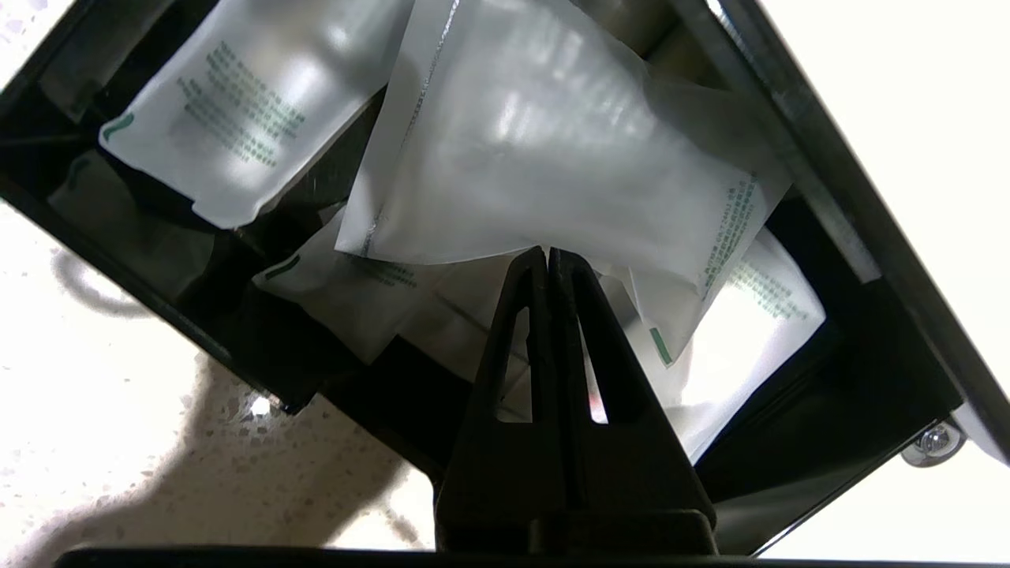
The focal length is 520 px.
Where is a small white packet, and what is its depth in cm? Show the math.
Location: (359, 294)
Opposite edges: (306, 242), (409, 315)
Apparent size = sqrt((409 - 306)^2 + (315 - 242)^2) = 126 px
True size ≈ 3.4 cm
Distance from the camera = focal length * true size / apparent size = 520 * 3.4 / 126 = 14.0 cm
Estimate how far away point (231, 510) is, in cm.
18.5
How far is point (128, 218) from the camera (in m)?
0.113
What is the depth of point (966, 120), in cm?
10.0
